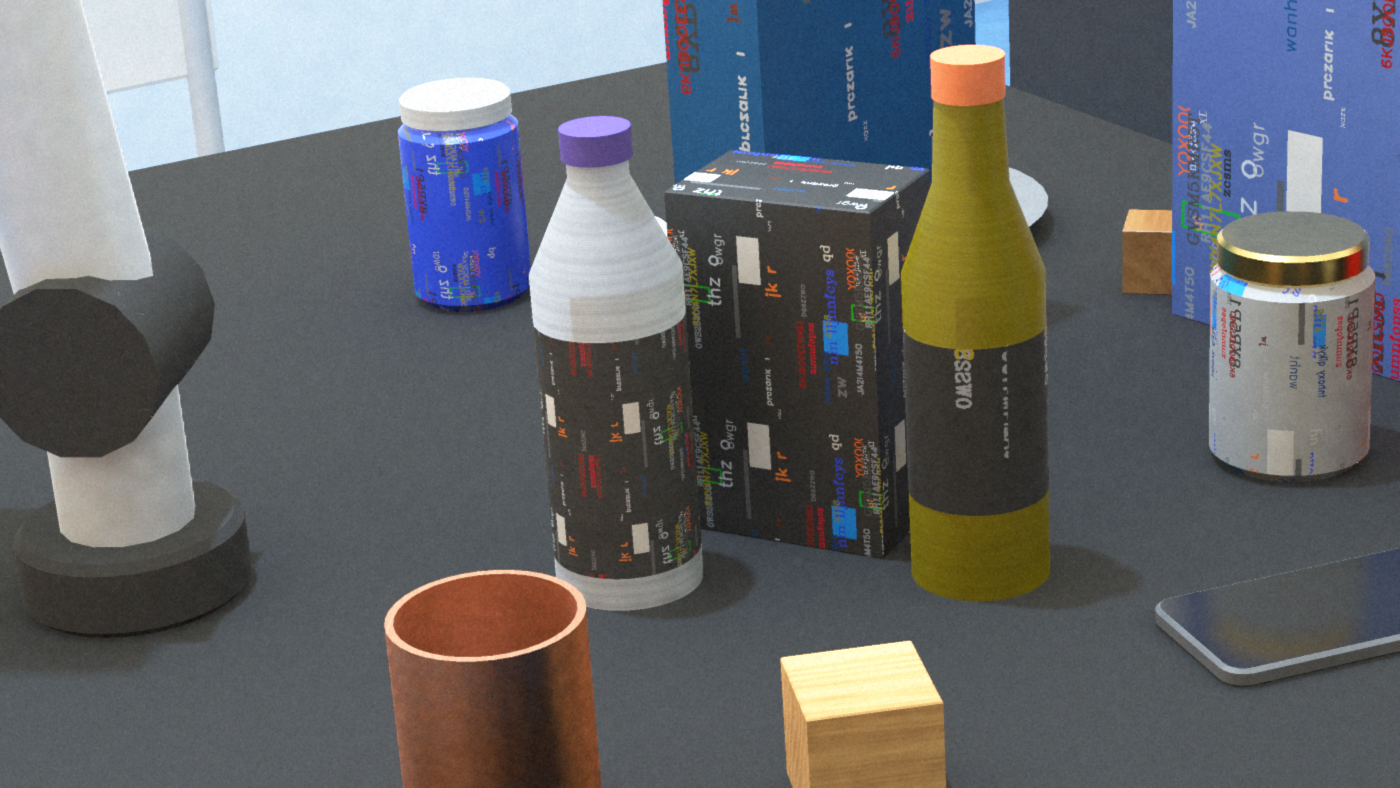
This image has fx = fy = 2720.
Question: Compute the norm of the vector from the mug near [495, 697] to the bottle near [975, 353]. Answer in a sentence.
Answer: The mug near [495, 697] and the bottle near [975, 353] sit about 0.294 meters from each other.

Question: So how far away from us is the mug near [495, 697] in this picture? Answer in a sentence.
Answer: The range from the camera to the mug near [495, 697] is 0.916 meters.

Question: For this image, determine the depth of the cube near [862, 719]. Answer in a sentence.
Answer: The distance from the camera to the cube near [862, 719] is 0.970 meters.

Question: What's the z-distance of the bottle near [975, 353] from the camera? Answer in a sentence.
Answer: From the lens, the bottle near [975, 353] is about 1.114 meters away.

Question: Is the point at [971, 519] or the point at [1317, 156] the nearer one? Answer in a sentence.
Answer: Depth-wise, of the point at [971, 519] and the point at [1317, 156], the nearer is the point at [971, 519].

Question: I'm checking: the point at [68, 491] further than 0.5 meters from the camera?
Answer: Yes.

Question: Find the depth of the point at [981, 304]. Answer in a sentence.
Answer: In this image, the depth of the point at [981, 304] is roughly 1.105 meters.

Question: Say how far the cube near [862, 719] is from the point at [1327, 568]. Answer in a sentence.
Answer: The segment joining the cube near [862, 719] and the point at [1327, 568] has a length of 0.275 meters.

